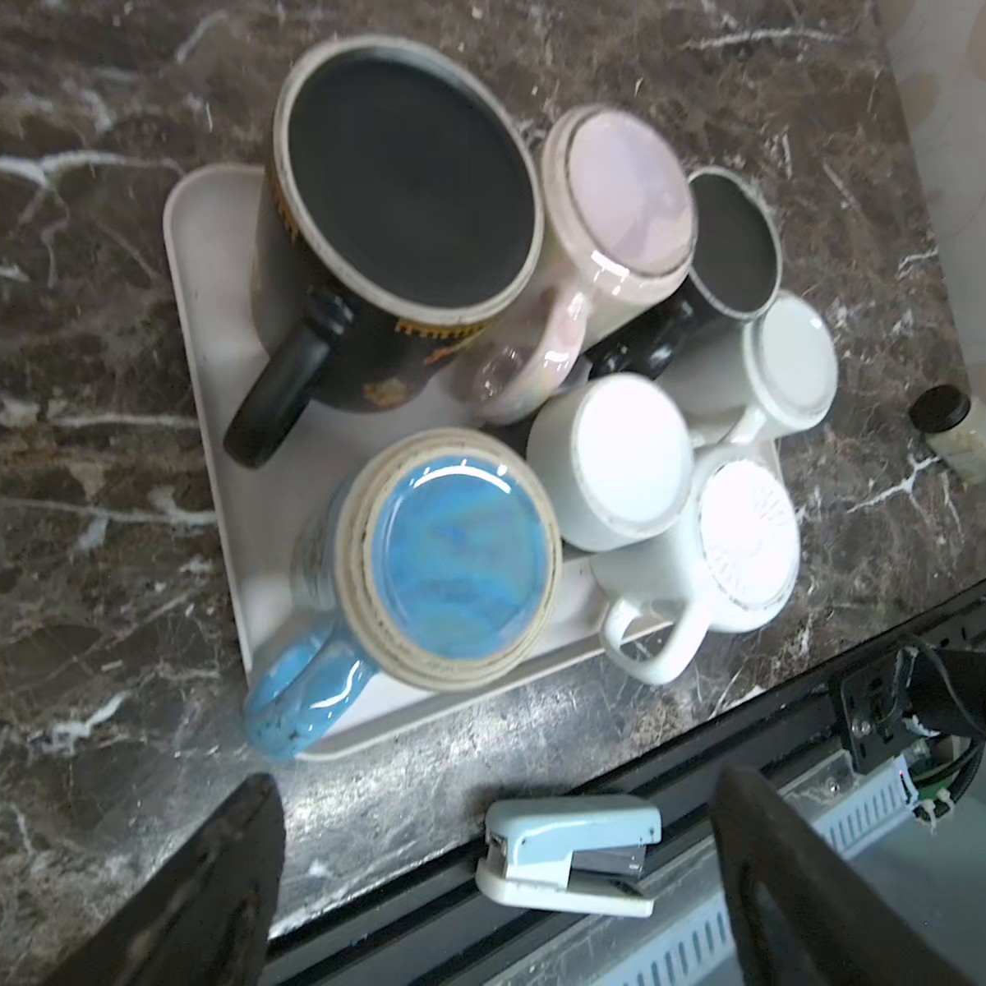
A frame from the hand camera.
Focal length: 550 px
1. Is it true that the blue handle is anywhere but the right half of the image?
yes
2. If you index the photo as a matrix with rows counted from the top, does the blue handle sit in an earlier row than the dark mug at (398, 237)?
no
